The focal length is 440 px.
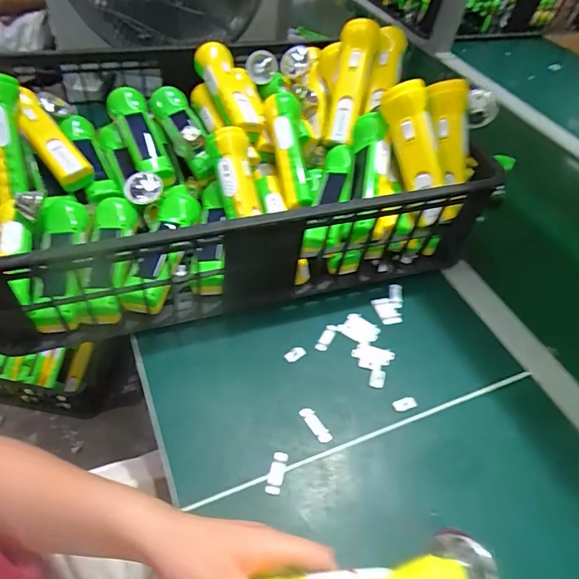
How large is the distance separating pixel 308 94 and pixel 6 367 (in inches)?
39.69

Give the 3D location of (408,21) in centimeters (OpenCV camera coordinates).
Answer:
(31.2, -70.7, 118.2)

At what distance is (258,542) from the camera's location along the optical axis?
0.862 feet

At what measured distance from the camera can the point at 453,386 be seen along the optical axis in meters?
0.476

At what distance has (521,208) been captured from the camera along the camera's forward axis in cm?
71.4

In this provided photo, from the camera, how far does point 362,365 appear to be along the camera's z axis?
482 mm

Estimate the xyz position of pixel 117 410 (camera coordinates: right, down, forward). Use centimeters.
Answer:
(-44.7, 31.5, 110.5)

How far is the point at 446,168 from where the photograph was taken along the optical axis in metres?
0.533

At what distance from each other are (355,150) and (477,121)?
149mm

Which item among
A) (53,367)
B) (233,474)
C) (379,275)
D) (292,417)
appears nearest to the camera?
(233,474)

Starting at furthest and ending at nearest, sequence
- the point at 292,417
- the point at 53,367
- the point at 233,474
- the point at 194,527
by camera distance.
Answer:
1. the point at 53,367
2. the point at 292,417
3. the point at 233,474
4. the point at 194,527

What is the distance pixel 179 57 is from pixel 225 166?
0.230 meters

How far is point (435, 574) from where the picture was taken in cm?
23.4

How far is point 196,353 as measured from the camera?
18.27 inches

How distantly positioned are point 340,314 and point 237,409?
0.168m

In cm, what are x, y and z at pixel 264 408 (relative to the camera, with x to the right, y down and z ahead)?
(-2.6, 11.9, 43.5)

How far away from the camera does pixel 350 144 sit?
22.52 inches

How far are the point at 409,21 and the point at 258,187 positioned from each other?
2.919ft

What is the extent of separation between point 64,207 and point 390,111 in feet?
1.323

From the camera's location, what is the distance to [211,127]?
0.623 meters

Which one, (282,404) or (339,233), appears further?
(339,233)

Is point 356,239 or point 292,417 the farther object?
point 356,239
